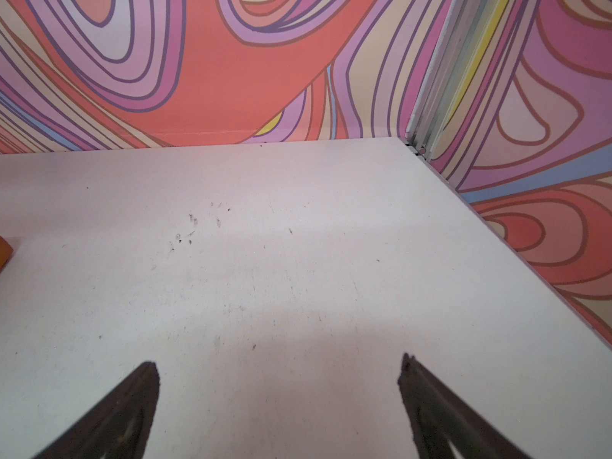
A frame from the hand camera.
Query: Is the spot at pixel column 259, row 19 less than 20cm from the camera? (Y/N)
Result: N
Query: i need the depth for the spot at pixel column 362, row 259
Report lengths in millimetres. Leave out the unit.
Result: 241
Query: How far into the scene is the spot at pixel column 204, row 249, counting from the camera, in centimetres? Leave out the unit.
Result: 22.8
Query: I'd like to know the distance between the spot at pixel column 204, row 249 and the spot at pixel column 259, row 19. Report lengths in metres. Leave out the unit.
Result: 0.286
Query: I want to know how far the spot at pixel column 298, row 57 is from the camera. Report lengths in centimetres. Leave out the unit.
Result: 35.8
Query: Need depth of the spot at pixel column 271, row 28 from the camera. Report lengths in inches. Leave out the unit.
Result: 13.0
